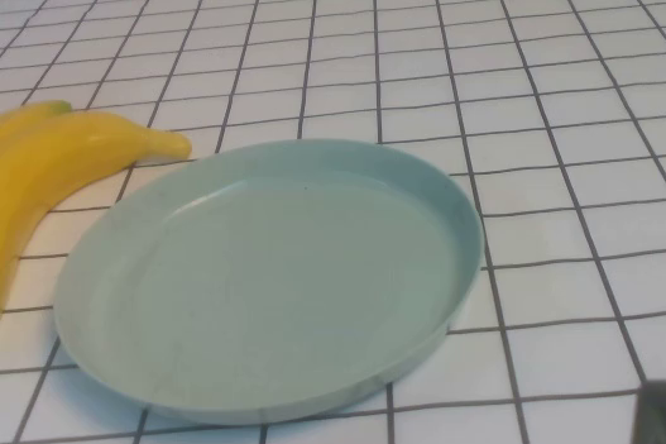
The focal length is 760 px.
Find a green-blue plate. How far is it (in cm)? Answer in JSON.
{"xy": [266, 273], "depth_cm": 36.2}
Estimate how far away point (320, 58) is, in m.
0.534
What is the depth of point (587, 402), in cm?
29.2
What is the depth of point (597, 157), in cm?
41.5
